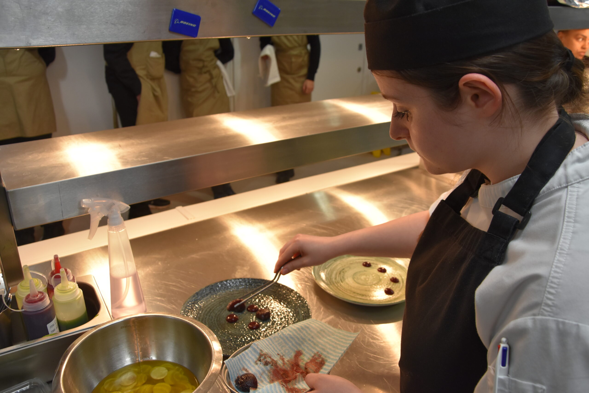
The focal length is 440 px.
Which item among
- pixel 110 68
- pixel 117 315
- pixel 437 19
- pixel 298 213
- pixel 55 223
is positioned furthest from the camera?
pixel 110 68

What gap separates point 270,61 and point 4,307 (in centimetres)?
404

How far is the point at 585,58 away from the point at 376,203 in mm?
856

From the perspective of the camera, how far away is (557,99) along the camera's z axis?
0.78m

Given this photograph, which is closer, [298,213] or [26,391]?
[26,391]

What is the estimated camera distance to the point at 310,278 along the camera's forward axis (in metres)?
1.35

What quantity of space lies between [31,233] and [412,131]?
3416 mm

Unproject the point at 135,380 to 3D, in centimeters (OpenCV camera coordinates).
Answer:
(-32, 37, 88)

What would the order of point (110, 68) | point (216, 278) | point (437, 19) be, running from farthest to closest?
1. point (110, 68)
2. point (216, 278)
3. point (437, 19)

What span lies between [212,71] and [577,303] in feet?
13.6

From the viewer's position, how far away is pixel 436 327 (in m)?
0.85

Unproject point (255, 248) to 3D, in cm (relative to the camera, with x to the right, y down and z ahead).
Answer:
(-13, 18, 147)

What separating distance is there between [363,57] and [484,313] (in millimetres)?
5691

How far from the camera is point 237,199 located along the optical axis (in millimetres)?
1854

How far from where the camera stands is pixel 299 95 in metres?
4.97

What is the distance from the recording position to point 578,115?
85cm

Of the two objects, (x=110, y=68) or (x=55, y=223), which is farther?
(x=110, y=68)

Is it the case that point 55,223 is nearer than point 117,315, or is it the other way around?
point 117,315

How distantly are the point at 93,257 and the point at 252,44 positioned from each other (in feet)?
14.0

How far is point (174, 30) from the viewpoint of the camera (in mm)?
833

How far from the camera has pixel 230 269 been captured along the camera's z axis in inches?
53.3

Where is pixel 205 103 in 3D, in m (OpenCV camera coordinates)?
(-0.91, -0.95, 4.46)

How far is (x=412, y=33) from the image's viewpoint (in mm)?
710
